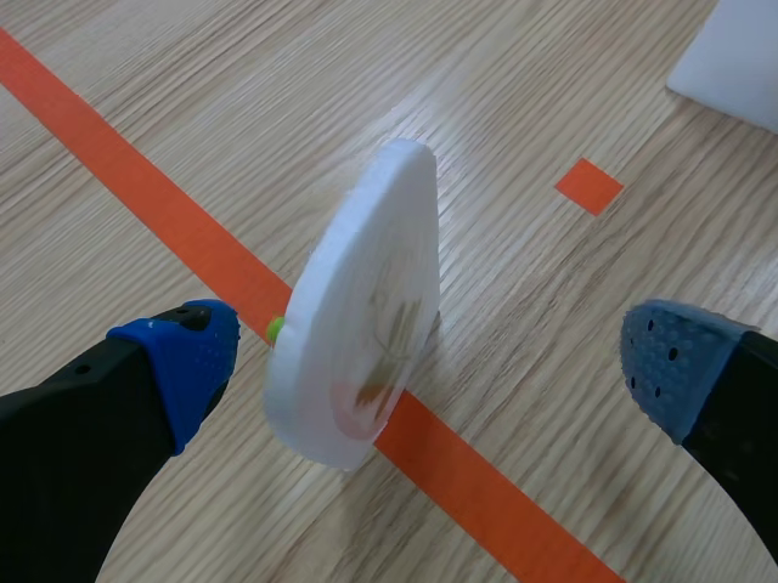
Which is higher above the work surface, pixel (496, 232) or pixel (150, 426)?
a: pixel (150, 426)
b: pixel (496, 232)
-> a
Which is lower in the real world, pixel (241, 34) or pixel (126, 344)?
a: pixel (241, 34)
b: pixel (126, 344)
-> a
